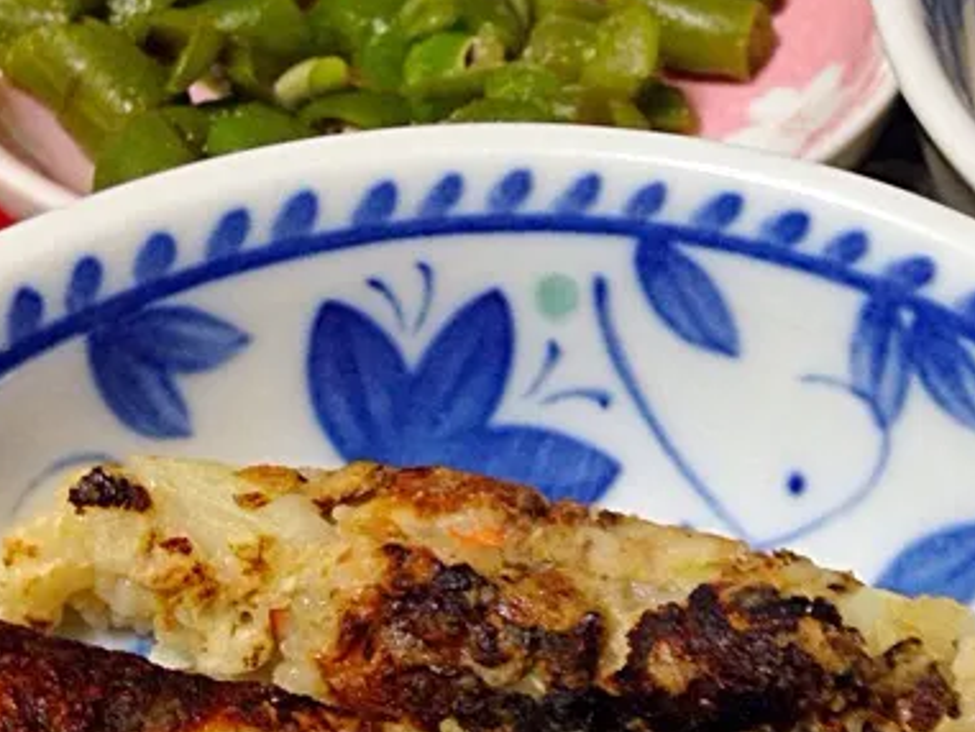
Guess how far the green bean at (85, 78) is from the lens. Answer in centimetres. 36.0 centimetres
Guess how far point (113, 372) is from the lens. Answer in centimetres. 27.2 centimetres
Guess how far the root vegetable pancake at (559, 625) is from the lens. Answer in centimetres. 26.3 centimetres
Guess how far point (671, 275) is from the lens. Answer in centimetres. 28.5 centimetres
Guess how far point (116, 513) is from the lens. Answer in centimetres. 26.4 centimetres
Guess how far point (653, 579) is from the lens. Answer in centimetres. 27.1 centimetres
